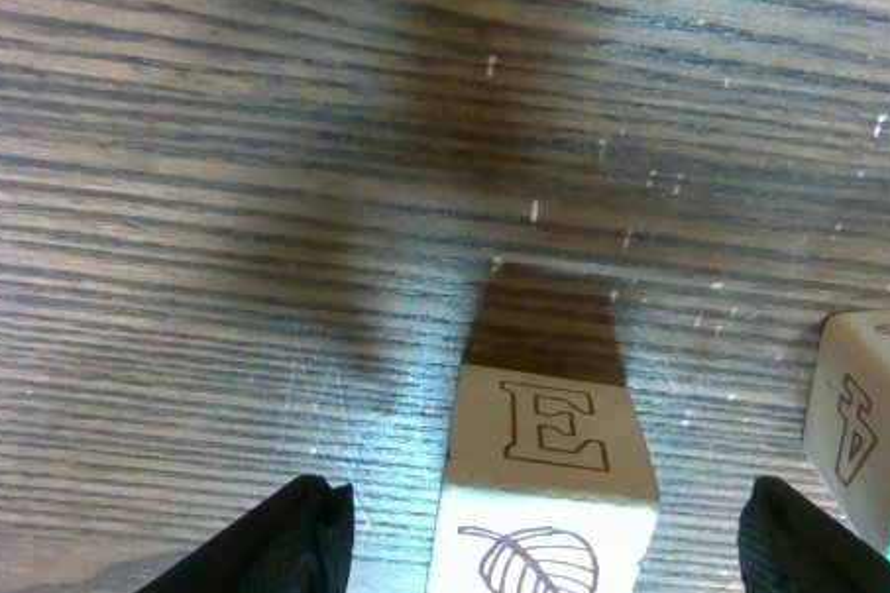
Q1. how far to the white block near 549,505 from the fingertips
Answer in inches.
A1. about 0.5 in

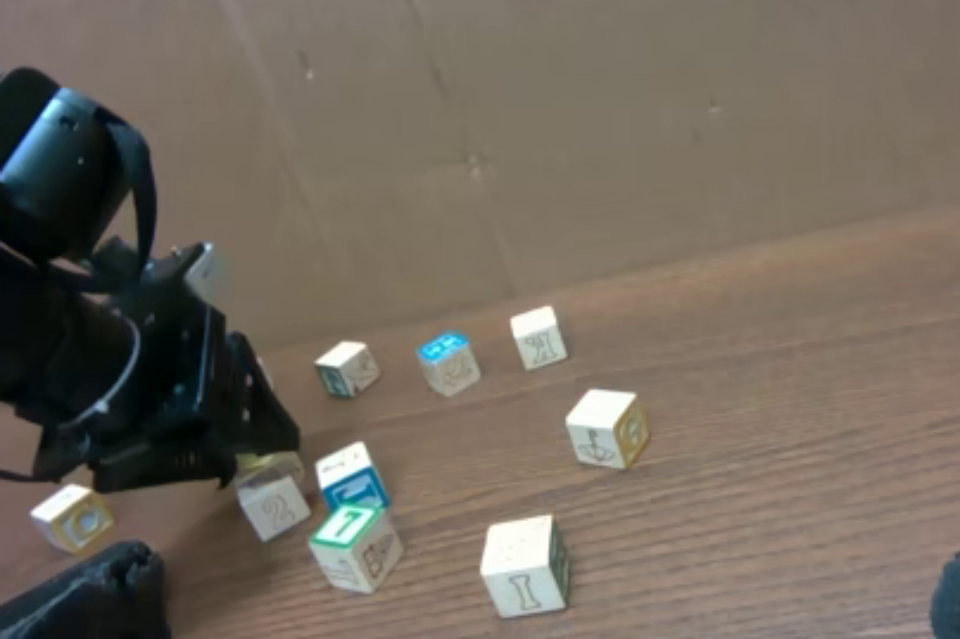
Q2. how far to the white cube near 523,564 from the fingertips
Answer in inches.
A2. about 9.6 in

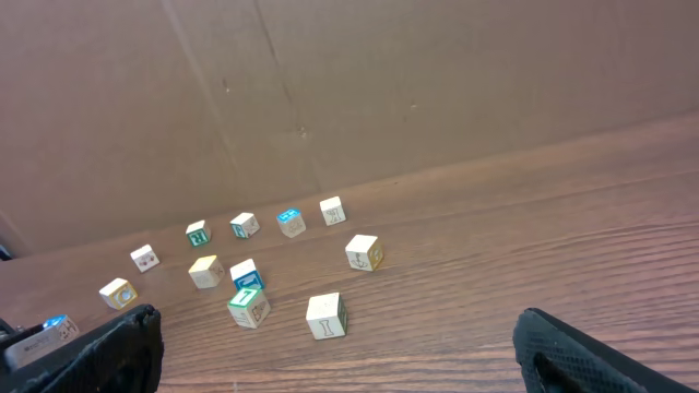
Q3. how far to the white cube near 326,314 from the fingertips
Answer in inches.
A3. about 9.6 in

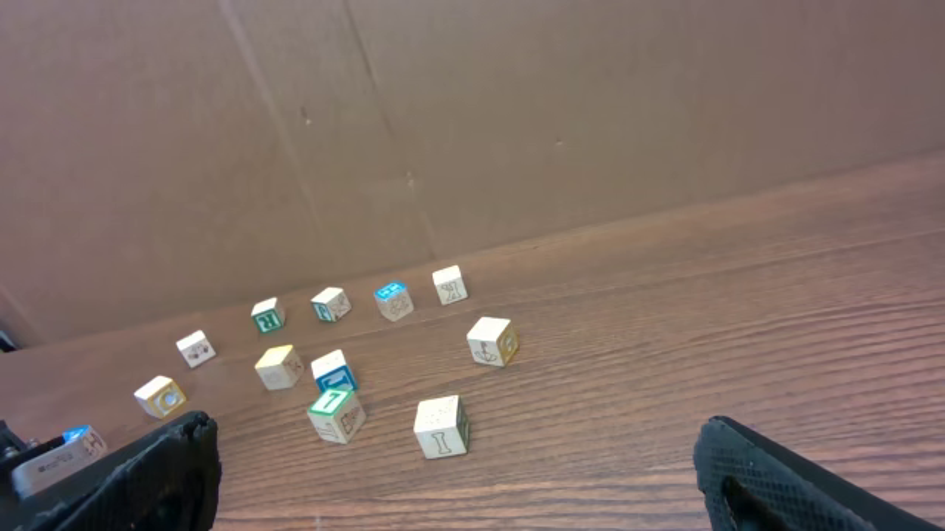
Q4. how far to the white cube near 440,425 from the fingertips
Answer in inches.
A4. about 9.6 in

